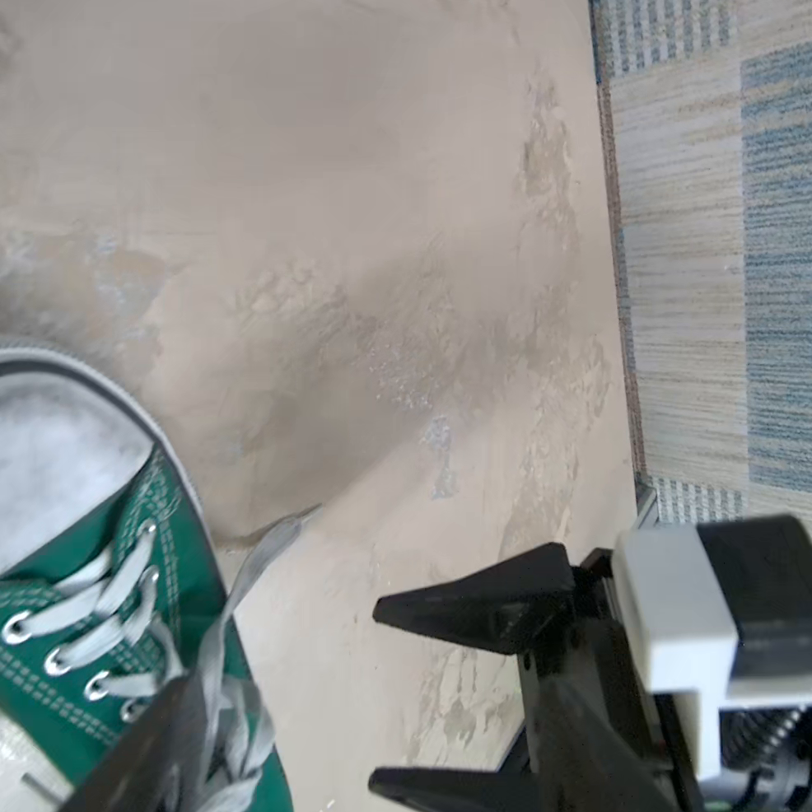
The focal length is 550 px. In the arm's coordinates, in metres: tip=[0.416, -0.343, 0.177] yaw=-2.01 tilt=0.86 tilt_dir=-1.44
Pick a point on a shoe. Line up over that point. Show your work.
Shoe: pixel (31, 518)
Where the gripper would land: (101, 546)
Error right in the picture ≈ -0.021 m
Error up in the picture ≈ 0.013 m
Picture right, in the arm's axes = (cos(yaw), sin(yaw)) = (cos(-2.01), sin(-2.01)) = (-0.425, -0.905)
Picture up, in the arm's axes = (-sin(yaw), cos(yaw)) = (0.905, -0.425)
Move = error right * picture right + error up * picture up = -0.021 * (-0.425, -0.905) + 0.013 * (0.905, -0.425) = (0.021, 0.013) m
New position = tip + move = (0.416, -0.343) + (0.021, 0.013) = (0.437, -0.330) m
Distance to move = sqrt(0.021^2 + 0.013^2) = 0.025 m
Already lined up (within 0.02 m)? 0.025 >= 0.02, so no
